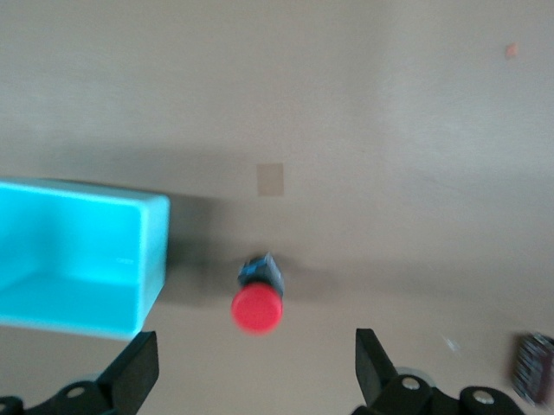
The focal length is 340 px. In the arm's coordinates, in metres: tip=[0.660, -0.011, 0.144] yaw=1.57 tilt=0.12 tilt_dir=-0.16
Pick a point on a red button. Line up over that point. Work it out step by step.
Red button: pixel (256, 307)
Going straight down, the gripper lands at: (271, 243)
Error right in the image ≈ -0.008 m
Error up in the image ≈ -0.025 m
Image right, in the arm's axes = (cos(yaw), sin(yaw)) = (cos(1.57), sin(1.57)) = (0.001, 1.000)
Image up, in the arm's axes = (-sin(yaw), cos(yaw)) = (-1.000, 0.001)
Move = error right · image right + error up · image up = -0.008 · (0.001, 1.000) + (-0.025) · (-1.000, 0.001) = (0.025, -0.008) m
Goal = tip + move = (0.660, -0.011) + (0.025, -0.008) = (0.685, -0.019) m
Distance to move = √(0.025² + (-0.008)²) = 0.026 m
Lined up to begin with (within 0.02 m)? 0.026 ≥ 0.02, so no
